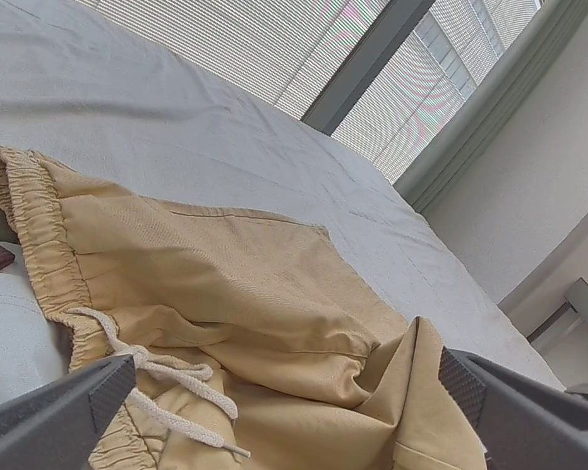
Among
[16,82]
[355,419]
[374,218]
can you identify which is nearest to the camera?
[355,419]

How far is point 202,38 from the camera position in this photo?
3.230 ft

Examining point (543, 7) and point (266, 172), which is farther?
point (543, 7)

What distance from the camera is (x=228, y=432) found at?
172mm

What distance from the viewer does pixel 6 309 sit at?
0.132 metres

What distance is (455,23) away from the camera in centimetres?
130.4

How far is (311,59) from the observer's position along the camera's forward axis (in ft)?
4.007

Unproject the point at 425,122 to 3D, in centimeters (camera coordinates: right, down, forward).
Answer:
(75.0, -62.4, 170.7)

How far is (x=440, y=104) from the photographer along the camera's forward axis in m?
1.657

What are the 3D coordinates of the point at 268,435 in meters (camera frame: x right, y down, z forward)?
(-0.016, 0.138, 0.207)

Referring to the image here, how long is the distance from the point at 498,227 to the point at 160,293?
2010mm

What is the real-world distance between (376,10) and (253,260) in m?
1.307

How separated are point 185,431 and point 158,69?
72.2 centimetres

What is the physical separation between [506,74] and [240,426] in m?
1.995

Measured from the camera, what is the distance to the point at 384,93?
1.461 meters

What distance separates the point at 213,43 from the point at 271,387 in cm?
114.8

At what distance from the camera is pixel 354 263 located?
0.547 meters

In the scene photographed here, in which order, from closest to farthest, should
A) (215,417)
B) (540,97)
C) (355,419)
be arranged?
(215,417)
(355,419)
(540,97)

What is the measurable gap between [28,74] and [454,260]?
1.262m

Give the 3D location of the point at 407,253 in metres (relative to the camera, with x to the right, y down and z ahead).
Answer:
(0.283, 0.049, 0.797)

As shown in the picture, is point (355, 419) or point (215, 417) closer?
point (215, 417)

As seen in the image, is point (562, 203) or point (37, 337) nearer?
point (37, 337)

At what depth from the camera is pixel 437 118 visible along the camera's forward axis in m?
1.720
